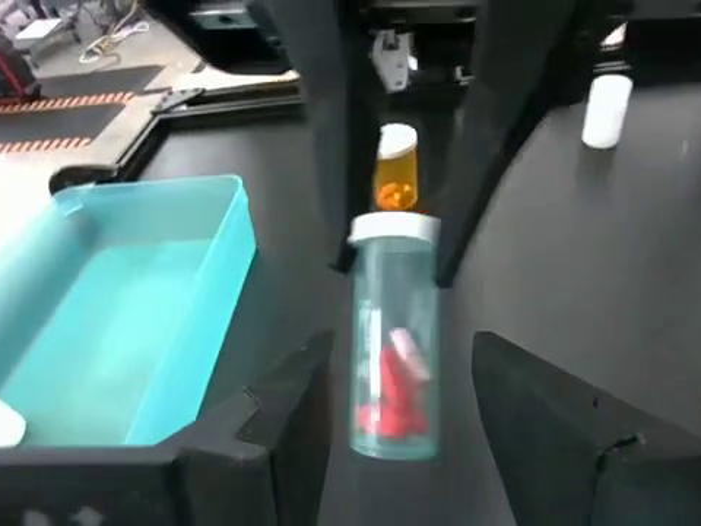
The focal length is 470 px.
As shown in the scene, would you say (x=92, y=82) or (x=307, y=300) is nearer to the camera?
(x=307, y=300)

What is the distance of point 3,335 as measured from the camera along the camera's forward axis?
374 mm

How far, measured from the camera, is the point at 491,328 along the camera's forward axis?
0.330 meters

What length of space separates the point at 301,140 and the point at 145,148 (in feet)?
0.663

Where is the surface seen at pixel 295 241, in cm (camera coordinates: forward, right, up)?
(42.8, -4.9, 1.9)

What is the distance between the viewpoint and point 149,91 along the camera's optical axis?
9.313 feet

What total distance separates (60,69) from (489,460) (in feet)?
13.078

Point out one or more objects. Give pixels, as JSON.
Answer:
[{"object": "clear medicine bottle", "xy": [395, 358]}]

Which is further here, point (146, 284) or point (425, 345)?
point (146, 284)

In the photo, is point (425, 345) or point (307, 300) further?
point (307, 300)

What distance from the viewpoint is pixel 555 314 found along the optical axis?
1.074 ft

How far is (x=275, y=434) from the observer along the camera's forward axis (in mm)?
61

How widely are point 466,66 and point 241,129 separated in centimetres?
28.6

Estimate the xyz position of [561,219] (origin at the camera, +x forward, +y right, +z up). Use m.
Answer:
(0.392, 0.178, 0.036)

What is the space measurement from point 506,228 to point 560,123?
0.176 meters

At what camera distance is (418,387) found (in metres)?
0.123

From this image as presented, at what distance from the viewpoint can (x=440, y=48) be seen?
0.547m

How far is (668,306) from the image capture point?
316 mm
